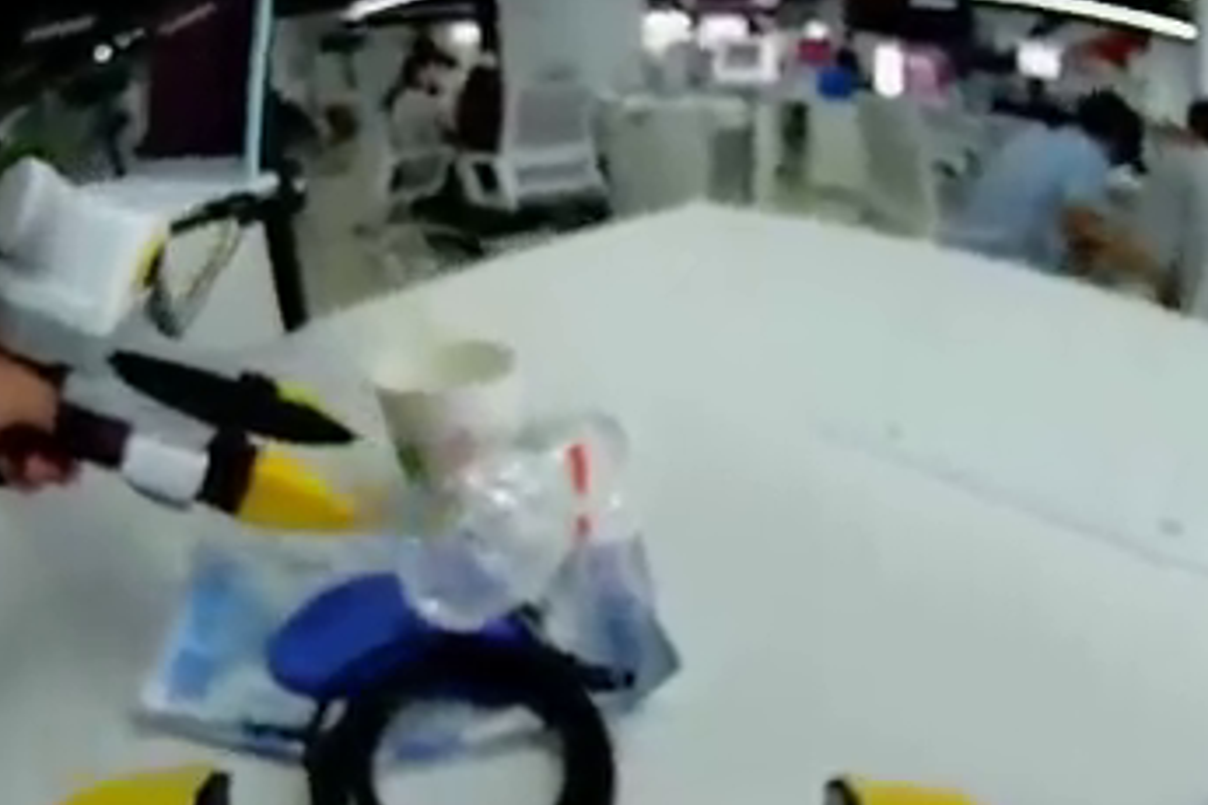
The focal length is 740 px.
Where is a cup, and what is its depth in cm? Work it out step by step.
Pixel: (453, 400)
Opposite edges: (389, 426), (520, 385)
Apparent size = sqrt((520 - 389)^2 + (426 - 385)^2) = 137 px
Actual size ≈ 6.5 cm
Depth = focal length * actual size / apparent size = 740 * 6.5 / 137 = 35.1 cm
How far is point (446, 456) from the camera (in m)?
0.35
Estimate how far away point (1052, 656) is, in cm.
25.5
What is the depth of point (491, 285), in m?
0.75
